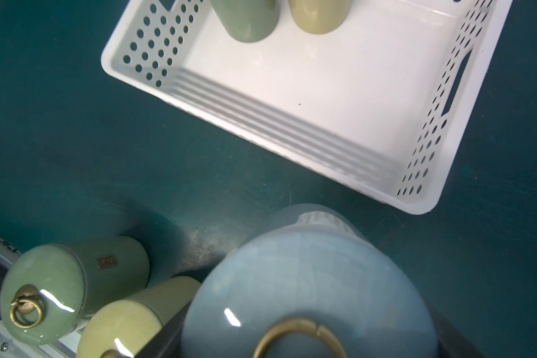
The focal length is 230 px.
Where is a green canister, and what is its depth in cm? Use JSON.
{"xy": [248, 13], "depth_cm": 25.9}
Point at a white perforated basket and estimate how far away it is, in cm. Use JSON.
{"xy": [356, 100], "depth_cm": 28.4}
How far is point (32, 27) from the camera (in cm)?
33.4
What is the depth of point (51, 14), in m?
0.335
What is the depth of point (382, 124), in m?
0.278
